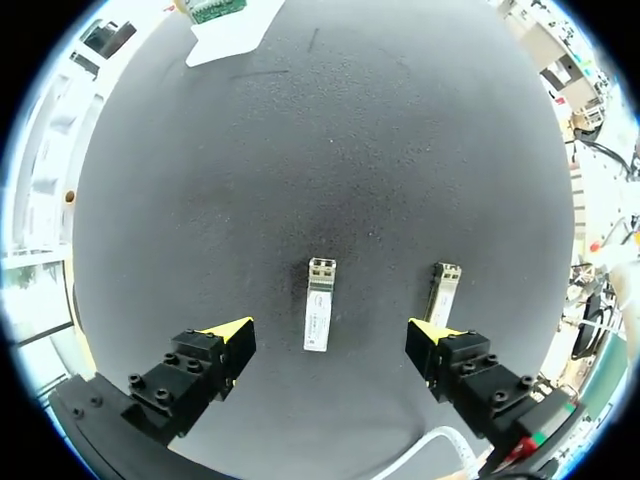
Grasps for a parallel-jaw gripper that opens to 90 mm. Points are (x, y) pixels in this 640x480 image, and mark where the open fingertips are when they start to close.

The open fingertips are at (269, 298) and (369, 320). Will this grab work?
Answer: Yes

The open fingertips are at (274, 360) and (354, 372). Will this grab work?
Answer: No

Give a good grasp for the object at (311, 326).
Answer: [[291, 299], [348, 315]]

